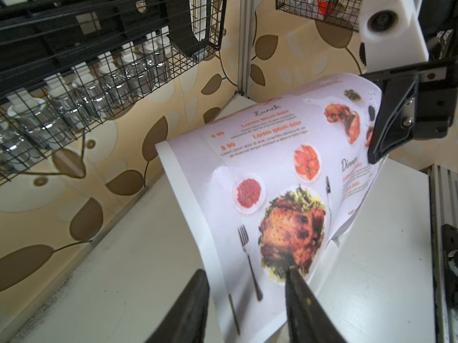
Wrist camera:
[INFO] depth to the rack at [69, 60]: 15.5 cm
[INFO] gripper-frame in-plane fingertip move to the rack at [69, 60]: 14.5 cm left / 9.4 cm up
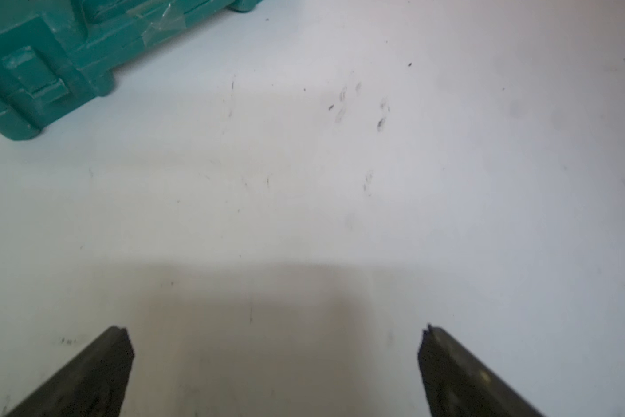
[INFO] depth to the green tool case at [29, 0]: 15.0 cm
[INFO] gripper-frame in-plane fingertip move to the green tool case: 12.5 cm left / 9.4 cm up
